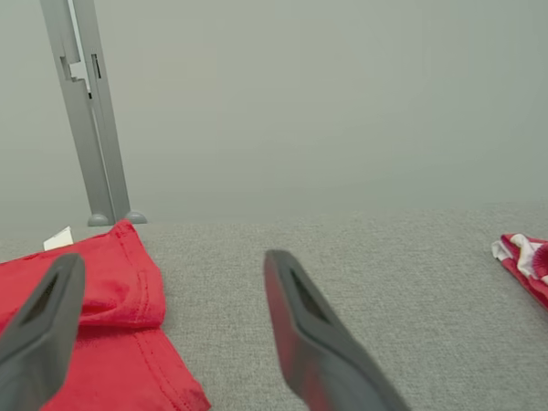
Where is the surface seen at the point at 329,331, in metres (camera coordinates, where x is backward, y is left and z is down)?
(-0.087, -0.010, 0.023)

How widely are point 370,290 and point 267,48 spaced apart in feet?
1.428

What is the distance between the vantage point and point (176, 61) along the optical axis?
652 mm

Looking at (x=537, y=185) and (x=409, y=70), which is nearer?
(x=409, y=70)

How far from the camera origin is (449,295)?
0.332m

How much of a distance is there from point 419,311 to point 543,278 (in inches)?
3.40

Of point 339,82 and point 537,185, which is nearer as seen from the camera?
point 339,82

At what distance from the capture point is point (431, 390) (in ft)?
0.835

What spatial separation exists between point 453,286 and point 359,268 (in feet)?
0.199

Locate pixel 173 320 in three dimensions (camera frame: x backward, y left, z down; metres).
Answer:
(-0.293, 0.066, 0.077)

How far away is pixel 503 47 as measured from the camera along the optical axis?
69.2cm

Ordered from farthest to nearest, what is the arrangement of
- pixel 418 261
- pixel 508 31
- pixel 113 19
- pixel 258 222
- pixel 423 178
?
pixel 423 178 → pixel 508 31 → pixel 113 19 → pixel 258 222 → pixel 418 261

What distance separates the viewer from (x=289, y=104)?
2.284 feet

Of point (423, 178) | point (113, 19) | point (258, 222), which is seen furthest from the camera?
point (423, 178)

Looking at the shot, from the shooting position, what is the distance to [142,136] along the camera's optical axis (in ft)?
2.285

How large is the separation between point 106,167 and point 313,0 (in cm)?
39.2

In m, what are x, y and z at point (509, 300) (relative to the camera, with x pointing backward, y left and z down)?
(-0.330, -0.147, 0.062)

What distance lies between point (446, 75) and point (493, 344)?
497 mm

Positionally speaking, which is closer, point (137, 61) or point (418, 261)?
point (418, 261)

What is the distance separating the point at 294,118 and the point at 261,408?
0.527 meters

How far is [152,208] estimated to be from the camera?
75.5 centimetres

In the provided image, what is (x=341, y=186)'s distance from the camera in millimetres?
760

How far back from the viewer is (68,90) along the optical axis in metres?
0.654
